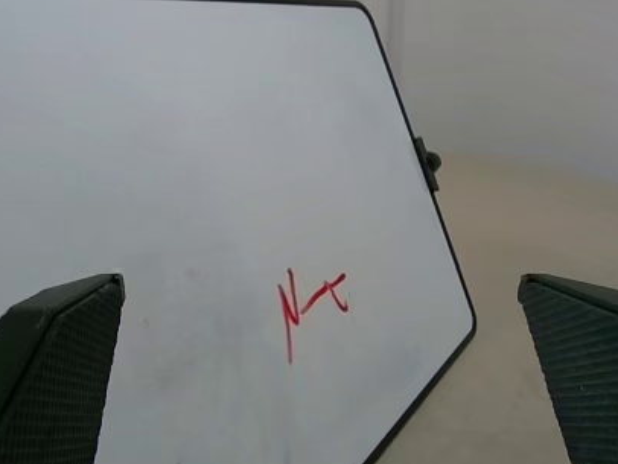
Distance from camera: which is greater, the point at (270, 152) or the point at (29, 178)? -> point at (270, 152)
Out of the point at (428, 463) and the point at (236, 362), which one is the farther away? -> point at (428, 463)
What's the depth of the point at (580, 431) in this frame? (in centimetres) Number only. -> 8.8
